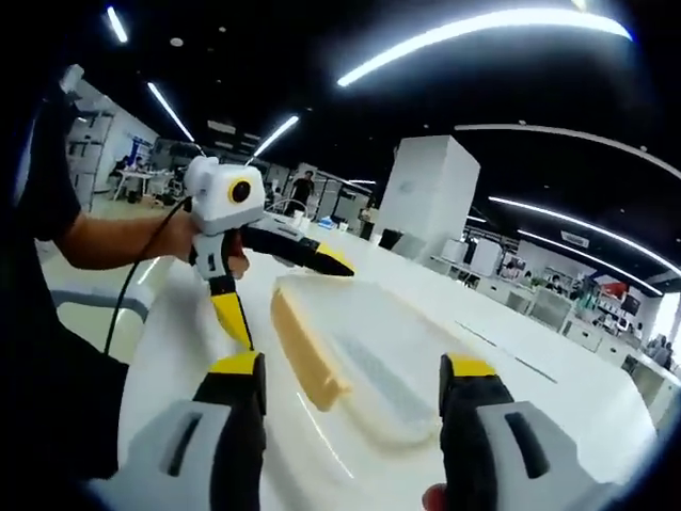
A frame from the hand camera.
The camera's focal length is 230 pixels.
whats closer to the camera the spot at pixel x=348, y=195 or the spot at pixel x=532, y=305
the spot at pixel x=532, y=305
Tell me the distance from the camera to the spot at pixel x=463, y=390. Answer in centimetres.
roughly 7 centimetres
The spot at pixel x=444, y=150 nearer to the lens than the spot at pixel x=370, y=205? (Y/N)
Y
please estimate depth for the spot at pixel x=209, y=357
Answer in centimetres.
roughly 17 centimetres
